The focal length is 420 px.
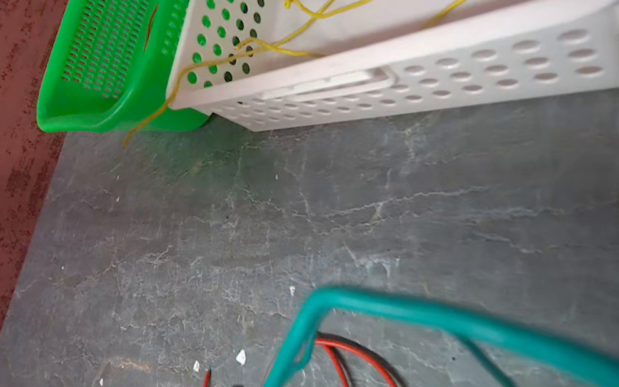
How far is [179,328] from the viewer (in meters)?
0.338

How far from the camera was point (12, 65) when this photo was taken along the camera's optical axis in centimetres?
61.2

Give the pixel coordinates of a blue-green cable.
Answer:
[498,335]

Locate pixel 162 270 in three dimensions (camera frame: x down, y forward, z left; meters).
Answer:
(0.066, 0.375, 0.137)

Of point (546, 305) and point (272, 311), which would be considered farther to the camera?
point (272, 311)

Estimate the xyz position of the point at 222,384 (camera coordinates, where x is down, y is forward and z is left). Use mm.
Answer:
(125, 296, 64)

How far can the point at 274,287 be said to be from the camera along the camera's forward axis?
29.1 cm

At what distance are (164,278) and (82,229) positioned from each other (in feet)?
0.701

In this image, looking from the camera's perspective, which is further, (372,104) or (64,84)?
(64,84)

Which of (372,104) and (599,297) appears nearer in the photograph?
(599,297)

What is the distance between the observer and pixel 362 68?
18.6 centimetres

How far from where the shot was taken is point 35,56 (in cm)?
63.8

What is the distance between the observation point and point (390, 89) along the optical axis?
227mm

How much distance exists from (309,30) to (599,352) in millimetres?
255

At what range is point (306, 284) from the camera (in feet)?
0.901

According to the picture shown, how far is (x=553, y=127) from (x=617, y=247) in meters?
0.055

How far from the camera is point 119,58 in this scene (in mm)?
503

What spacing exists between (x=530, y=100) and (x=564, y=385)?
119mm
